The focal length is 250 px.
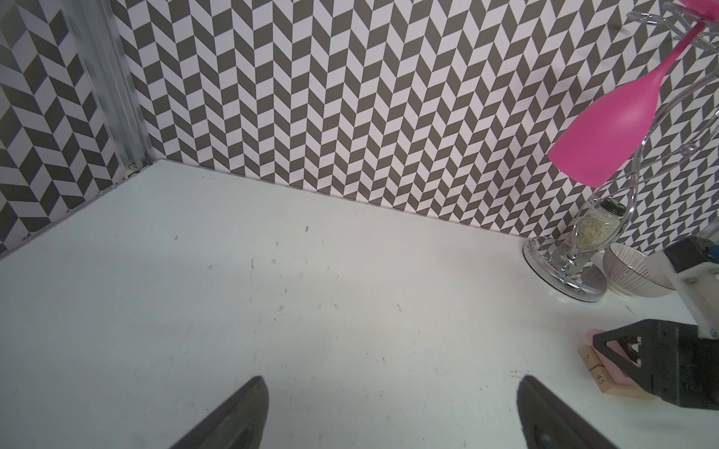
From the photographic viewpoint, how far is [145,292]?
237 mm

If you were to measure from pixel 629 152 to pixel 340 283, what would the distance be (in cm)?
38.5

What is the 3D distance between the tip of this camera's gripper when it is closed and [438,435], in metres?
0.164

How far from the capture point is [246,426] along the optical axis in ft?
0.265

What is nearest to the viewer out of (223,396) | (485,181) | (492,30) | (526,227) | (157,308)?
(223,396)

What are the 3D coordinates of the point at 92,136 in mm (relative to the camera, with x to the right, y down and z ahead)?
(-406, -142, 346)

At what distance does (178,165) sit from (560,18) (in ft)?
1.970

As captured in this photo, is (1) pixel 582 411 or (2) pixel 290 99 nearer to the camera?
(1) pixel 582 411

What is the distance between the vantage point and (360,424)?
8.07 inches

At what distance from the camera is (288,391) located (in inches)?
8.19

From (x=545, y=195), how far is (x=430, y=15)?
38.4cm

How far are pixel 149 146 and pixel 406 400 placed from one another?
0.519m

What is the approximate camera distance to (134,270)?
0.249 meters

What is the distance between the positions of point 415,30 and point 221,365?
438mm

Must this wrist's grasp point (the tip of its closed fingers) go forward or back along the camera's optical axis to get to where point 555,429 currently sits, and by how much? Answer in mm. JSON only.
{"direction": "back", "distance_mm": 28}

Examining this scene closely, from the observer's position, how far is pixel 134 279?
0.242 m

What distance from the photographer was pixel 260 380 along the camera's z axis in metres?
0.091

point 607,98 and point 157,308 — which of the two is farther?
point 607,98

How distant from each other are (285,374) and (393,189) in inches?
14.03

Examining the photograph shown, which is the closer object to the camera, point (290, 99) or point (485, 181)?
point (290, 99)

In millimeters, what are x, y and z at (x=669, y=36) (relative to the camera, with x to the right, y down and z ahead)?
(427, -304, 381)

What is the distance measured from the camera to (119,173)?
1.301ft

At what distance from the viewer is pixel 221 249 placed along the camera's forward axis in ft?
0.975

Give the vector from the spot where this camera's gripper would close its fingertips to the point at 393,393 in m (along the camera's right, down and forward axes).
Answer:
(0.006, 0.076, 0.136)

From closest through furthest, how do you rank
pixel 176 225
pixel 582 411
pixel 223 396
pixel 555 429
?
pixel 555 429 < pixel 223 396 < pixel 582 411 < pixel 176 225

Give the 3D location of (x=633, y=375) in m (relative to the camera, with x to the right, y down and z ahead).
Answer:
(0.241, 0.118, 0.245)

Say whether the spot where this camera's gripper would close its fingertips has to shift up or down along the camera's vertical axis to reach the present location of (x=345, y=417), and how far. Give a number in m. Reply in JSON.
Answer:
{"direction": "down", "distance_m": 0.081}
